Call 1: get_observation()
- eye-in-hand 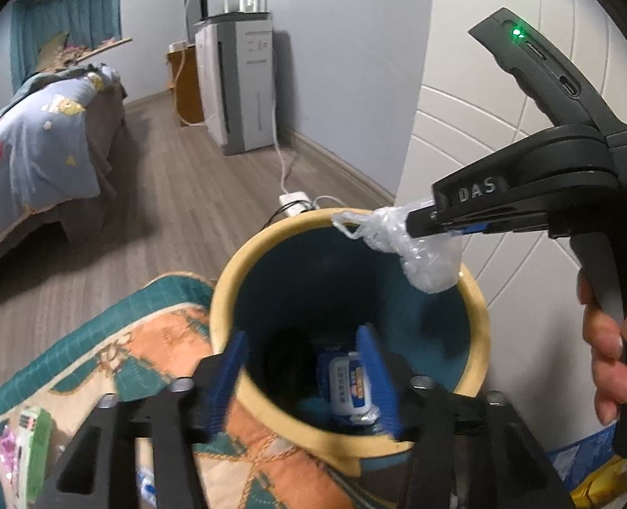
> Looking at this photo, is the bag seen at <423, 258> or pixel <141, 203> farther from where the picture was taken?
Pixel <141, 203> is further.
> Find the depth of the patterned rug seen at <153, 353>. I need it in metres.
Somewhere near 0.19 meters.
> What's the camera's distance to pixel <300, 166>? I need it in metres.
0.94 meters or so.
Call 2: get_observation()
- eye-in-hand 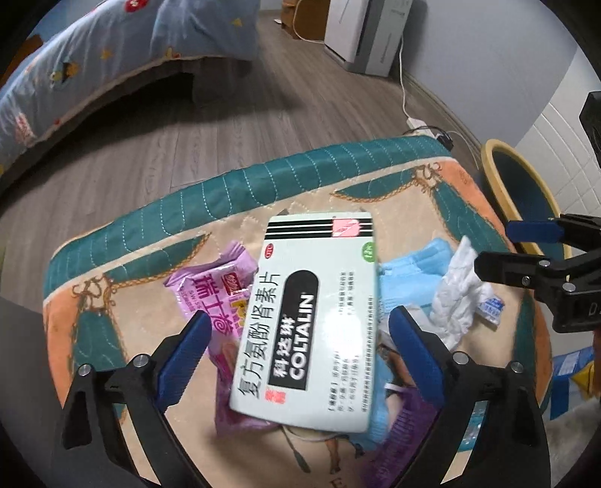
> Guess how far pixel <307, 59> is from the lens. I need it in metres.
About 0.86 meters from the camera.
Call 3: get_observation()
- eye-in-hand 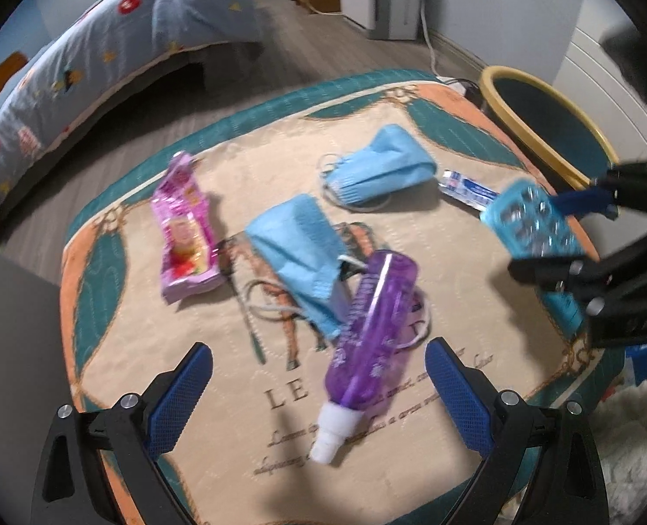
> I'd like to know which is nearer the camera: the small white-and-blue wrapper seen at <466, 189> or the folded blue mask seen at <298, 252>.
the folded blue mask
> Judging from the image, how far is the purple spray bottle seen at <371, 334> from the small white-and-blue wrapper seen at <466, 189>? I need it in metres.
I'd say 0.14 meters.
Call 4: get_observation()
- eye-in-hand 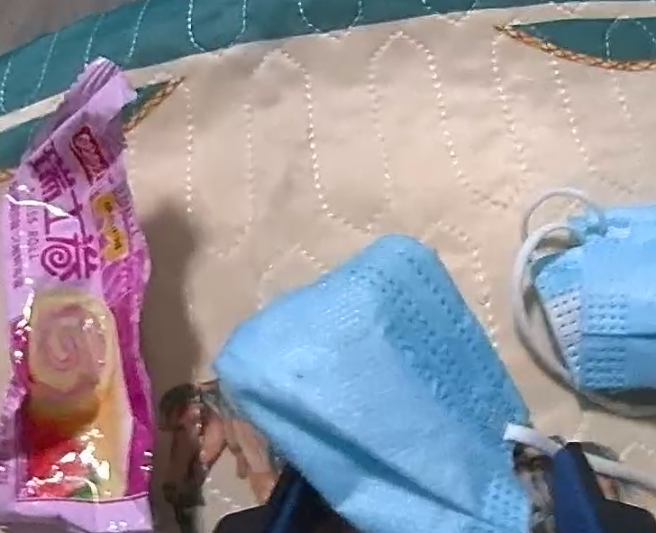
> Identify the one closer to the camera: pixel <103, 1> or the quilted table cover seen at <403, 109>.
Looks like the quilted table cover seen at <403, 109>.
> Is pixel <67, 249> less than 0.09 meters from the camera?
No
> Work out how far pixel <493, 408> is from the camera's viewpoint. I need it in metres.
I'd say 0.10 meters.
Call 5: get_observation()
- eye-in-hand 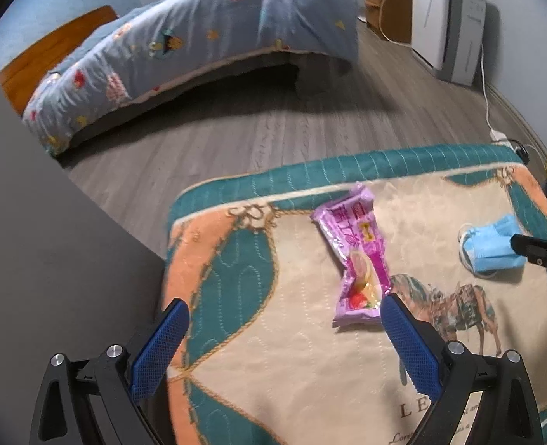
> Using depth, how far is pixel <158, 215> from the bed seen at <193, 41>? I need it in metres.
About 0.60 meters apart.
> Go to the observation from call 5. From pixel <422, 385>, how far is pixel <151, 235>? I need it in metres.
I'd say 0.65 meters.
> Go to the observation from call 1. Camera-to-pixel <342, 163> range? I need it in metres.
Close to 0.82 meters.
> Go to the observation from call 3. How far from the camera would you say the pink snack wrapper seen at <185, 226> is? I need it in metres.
I'd say 0.18 meters.
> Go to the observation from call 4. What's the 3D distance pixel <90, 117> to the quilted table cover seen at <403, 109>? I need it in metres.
Roughly 0.09 meters in a straight line.
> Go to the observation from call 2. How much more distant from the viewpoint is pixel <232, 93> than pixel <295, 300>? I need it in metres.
That's about 0.52 meters.
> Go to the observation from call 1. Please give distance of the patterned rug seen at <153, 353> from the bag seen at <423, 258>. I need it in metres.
About 0.24 meters.
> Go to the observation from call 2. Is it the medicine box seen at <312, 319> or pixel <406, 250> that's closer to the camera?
Closer: the medicine box seen at <312, 319>
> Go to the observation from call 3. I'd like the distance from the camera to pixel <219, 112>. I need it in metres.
Approximately 0.64 meters.
